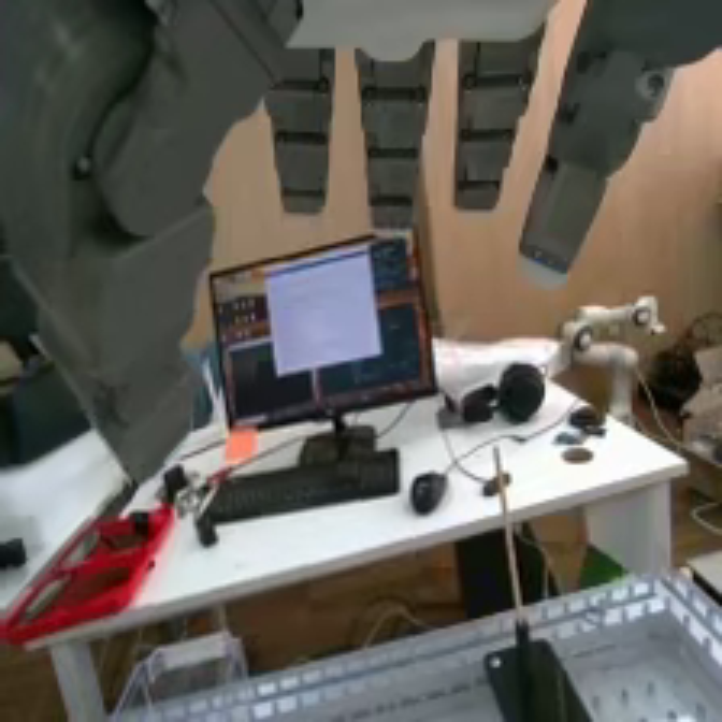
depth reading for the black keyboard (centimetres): 94.2
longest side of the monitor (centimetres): 51.6
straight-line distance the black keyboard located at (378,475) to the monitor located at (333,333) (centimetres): 30.0
